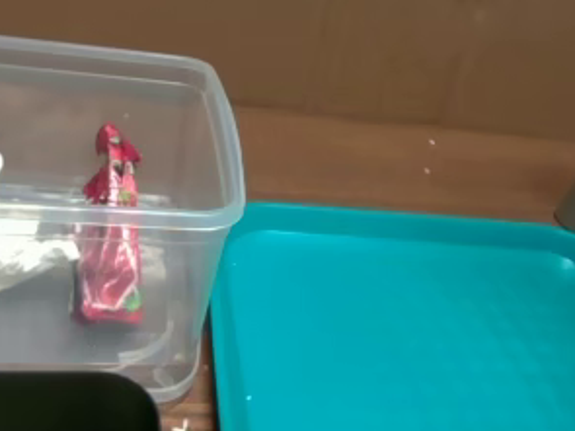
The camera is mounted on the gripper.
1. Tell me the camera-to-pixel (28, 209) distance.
I'd say 23.0 centimeters.
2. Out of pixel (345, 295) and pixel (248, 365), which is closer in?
Pixel (248, 365) sits closer.
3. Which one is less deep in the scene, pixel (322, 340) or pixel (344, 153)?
Pixel (322, 340), it seems.
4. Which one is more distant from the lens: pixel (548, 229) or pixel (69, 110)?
pixel (548, 229)
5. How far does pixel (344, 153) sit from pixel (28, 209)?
Somewhere around 37.6 centimeters.
